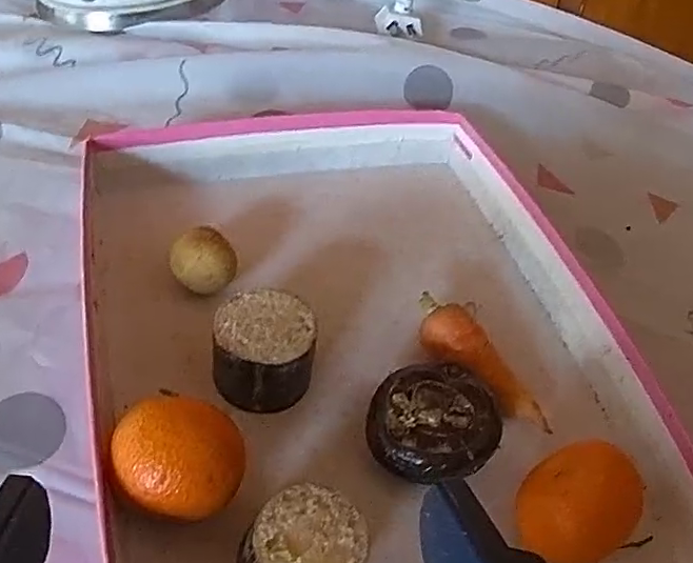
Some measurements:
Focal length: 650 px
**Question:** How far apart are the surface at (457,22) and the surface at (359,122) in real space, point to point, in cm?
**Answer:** 24.6cm.

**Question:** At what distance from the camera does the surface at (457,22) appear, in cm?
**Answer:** 49.8cm.

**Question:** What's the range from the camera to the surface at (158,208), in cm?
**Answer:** 28.0cm.

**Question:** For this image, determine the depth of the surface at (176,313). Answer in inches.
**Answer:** 9.5in.

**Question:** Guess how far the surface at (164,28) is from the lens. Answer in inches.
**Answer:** 16.2in.

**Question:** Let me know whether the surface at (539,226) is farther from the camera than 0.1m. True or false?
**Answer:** True.

